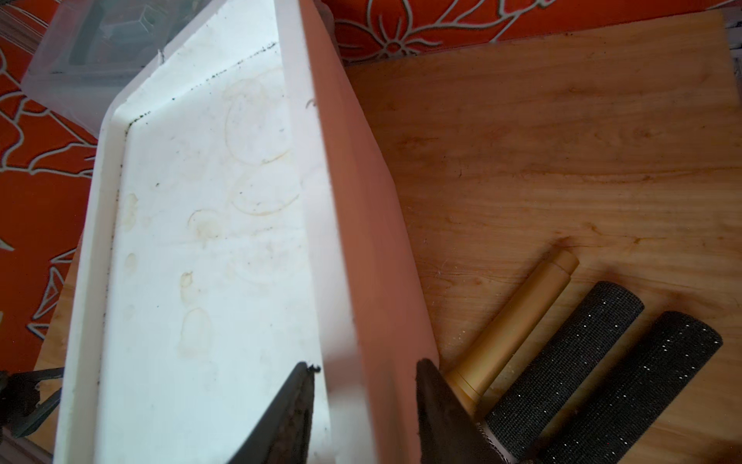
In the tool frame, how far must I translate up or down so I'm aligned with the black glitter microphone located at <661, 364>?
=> 127 mm down.
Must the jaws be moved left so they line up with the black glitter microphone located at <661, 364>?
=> No.
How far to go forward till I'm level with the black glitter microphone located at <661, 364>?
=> Approx. 103 mm.
